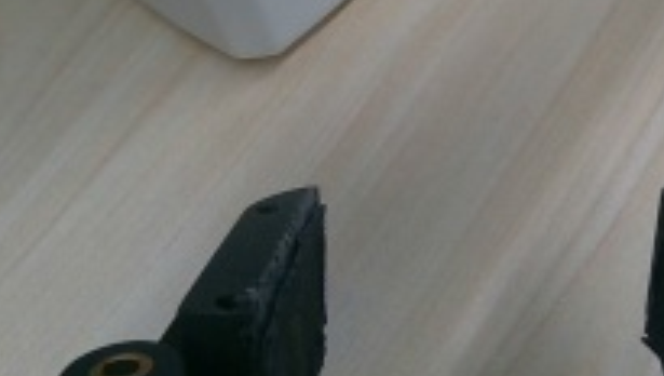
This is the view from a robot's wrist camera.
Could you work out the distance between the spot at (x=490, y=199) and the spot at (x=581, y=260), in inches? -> 1.0 inches
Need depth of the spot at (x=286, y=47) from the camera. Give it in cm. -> 17.5 centimetres
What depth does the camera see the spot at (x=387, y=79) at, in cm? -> 17.7 centimetres
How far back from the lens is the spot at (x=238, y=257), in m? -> 0.086 metres
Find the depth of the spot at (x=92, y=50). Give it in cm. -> 19.6 centimetres
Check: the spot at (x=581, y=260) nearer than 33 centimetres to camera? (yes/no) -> Yes
